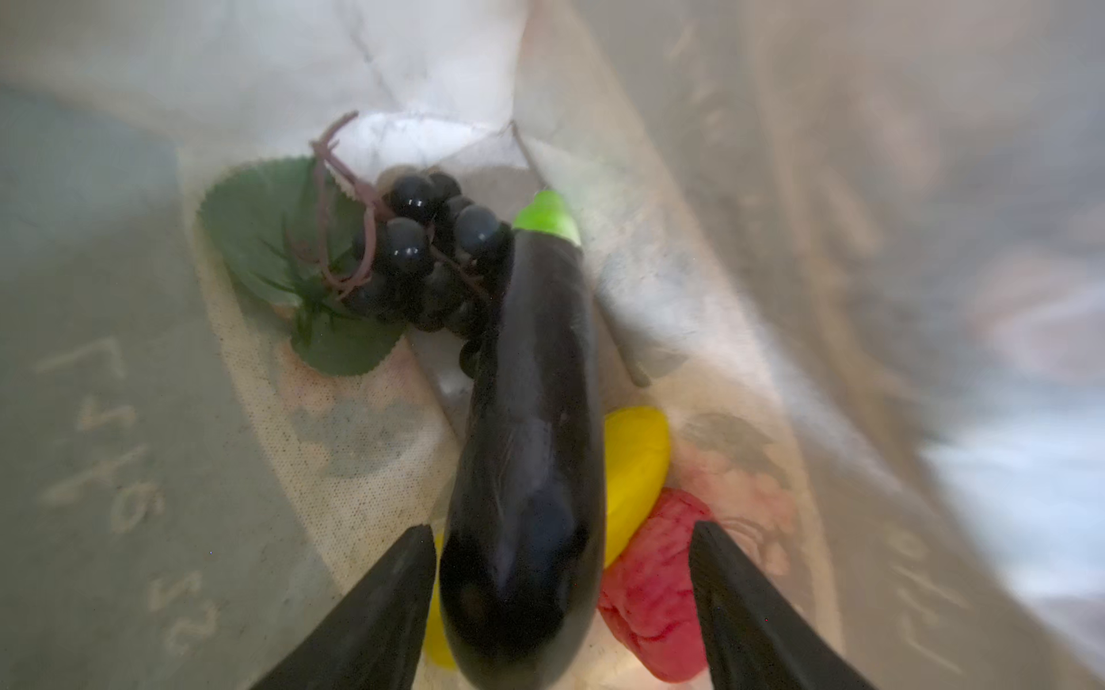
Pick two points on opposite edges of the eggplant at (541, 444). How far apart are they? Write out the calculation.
Real span: about 3.8 cm
Opposite edges: (466, 433), (602, 453)
Span in pixels = sqrt((602 - 466)^2 + (453 - 433)^2) = 137 px
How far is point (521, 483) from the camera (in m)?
0.092
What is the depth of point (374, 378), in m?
0.152
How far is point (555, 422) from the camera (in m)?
0.100
